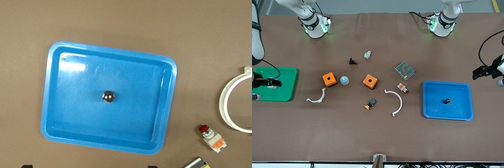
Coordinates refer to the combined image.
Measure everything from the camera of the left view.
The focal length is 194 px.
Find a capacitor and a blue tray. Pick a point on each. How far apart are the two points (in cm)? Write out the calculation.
Capacitor: pixel (108, 97), depth ≈ 48.4 cm
Blue tray: pixel (53, 126), depth ≈ 54.6 cm
Gap across the image ≈ 17.4 cm
Depth gap = 54.6 − 48.4 = 6.2 cm
Straight-line distance = √(gap across the image² + depth gap²) = √(17.4² + 6.2²) = 18.5 cm
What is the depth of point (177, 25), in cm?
51.1
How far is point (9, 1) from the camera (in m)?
0.503
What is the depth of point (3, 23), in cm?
51.0
